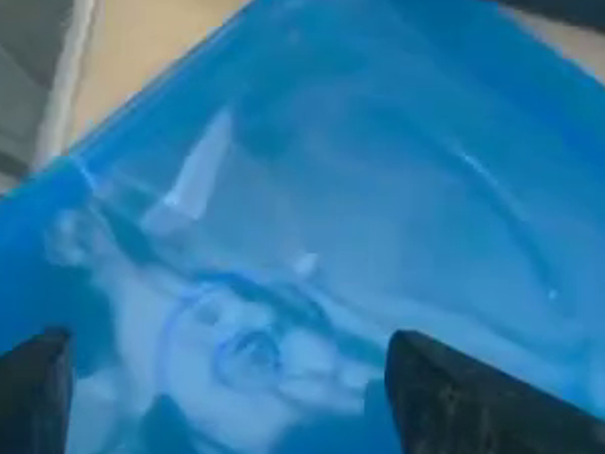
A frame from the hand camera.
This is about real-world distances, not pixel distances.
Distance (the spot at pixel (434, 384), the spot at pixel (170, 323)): 84 millimetres
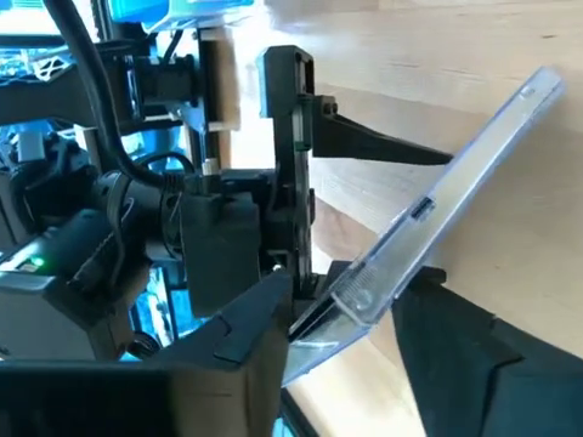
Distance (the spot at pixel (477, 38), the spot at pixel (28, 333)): 232 millimetres
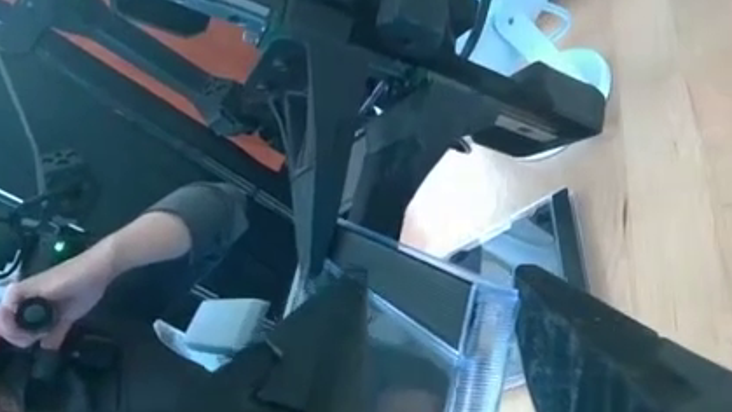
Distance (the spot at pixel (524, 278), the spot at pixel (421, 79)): 101 millimetres
